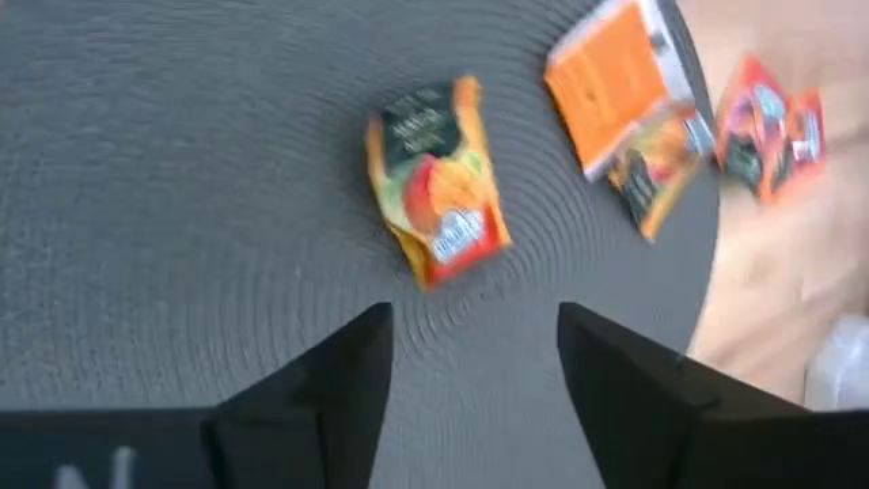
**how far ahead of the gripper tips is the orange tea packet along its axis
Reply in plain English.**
Along the gripper's pointing direction, the orange tea packet lies ahead of the fingertips by 2.5 inches.

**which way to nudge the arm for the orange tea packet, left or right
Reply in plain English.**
Relative to my fingers, the orange tea packet is on my left.

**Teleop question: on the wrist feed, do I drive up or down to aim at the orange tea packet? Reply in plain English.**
Judging by the wrist camera, the tool tip reaches alignment with the orange tea packet by moving up.

